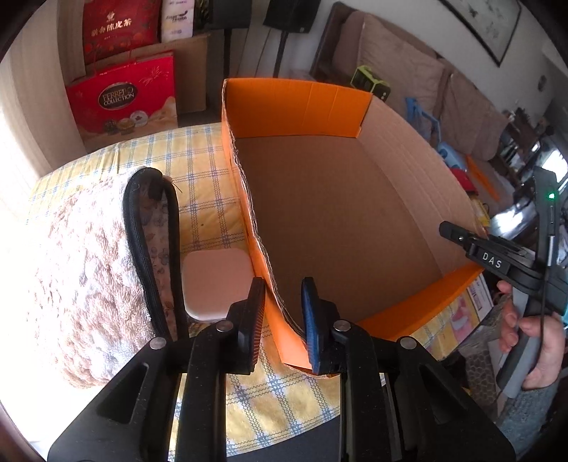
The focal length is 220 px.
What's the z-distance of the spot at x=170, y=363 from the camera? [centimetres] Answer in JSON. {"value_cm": 6.0}
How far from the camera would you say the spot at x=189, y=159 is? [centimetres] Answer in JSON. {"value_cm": 25.8}
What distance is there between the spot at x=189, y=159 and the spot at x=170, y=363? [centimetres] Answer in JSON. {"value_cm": 25.4}
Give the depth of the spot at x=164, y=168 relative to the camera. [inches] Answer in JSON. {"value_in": 9.6}
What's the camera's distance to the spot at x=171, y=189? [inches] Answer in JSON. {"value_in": 5.1}
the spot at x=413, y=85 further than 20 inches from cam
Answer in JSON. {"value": true}
